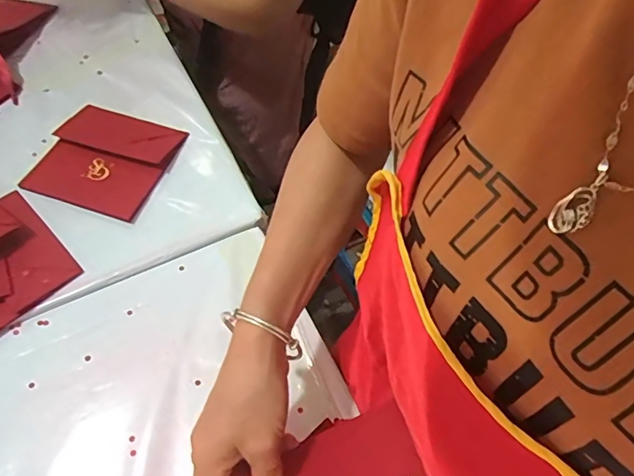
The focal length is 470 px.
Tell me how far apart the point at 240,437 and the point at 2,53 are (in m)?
0.609

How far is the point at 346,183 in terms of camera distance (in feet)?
1.147

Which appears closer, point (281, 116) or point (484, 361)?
point (484, 361)

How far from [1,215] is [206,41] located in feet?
1.368

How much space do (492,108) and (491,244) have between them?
48 mm

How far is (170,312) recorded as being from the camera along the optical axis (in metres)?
0.463

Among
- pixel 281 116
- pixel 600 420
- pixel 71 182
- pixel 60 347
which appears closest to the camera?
pixel 600 420

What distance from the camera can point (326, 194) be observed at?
1.111ft

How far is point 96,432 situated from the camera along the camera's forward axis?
403 mm

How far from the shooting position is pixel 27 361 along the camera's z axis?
43.3cm

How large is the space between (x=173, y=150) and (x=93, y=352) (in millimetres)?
242

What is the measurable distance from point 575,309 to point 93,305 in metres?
0.443

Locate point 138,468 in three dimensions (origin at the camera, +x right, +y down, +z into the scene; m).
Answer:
(-0.150, 0.193, 0.389)

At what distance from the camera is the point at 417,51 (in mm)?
201

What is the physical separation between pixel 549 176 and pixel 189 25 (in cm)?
70.8

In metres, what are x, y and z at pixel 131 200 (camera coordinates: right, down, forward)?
(-0.203, -0.041, 0.513)

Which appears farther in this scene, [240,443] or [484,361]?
[240,443]

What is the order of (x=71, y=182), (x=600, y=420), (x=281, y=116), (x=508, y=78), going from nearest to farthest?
(x=600, y=420), (x=508, y=78), (x=71, y=182), (x=281, y=116)

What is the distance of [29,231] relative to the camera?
1.564ft

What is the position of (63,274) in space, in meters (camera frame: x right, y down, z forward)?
(-0.254, 0.036, 0.466)

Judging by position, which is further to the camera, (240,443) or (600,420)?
(240,443)

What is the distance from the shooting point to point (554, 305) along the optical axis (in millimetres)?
147

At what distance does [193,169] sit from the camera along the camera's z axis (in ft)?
1.809
